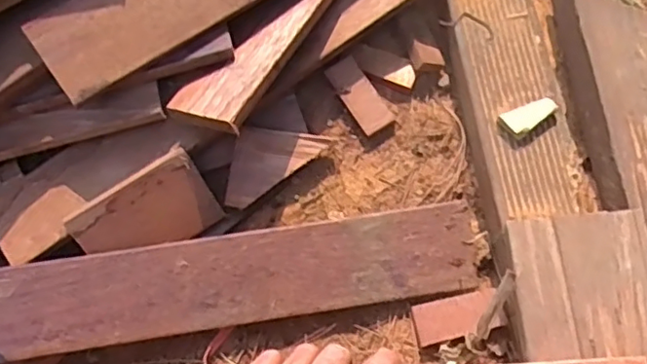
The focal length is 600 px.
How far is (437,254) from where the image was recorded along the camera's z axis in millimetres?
447

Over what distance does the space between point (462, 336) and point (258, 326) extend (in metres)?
0.149

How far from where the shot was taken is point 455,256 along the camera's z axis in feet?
1.471

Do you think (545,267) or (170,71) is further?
(170,71)

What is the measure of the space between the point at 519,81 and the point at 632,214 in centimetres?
13.0

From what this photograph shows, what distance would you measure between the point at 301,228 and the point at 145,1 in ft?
0.648

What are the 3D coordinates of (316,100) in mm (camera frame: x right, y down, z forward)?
(-6, -68, 504)

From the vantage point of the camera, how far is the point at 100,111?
1.462ft

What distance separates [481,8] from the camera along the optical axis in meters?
0.488

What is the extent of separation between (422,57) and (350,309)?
0.693ft

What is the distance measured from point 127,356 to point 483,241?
0.282m

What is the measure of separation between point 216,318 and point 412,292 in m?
0.144

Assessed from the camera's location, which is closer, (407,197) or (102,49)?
(102,49)

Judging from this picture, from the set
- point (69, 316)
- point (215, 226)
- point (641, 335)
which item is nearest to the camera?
point (641, 335)

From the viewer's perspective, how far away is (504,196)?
17.23 inches

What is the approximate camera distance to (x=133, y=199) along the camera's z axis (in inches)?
17.49

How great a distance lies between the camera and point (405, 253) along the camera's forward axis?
44.7 cm

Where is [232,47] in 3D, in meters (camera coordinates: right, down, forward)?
(-0.068, -0.100, 0.448)

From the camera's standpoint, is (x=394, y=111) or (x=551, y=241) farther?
(x=394, y=111)

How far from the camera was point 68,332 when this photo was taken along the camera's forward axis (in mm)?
425

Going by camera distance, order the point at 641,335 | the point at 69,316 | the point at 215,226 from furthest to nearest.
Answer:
the point at 215,226
the point at 69,316
the point at 641,335

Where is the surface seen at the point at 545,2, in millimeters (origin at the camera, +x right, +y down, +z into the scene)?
(196, -159, 533)

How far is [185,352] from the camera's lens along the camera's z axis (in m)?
0.453
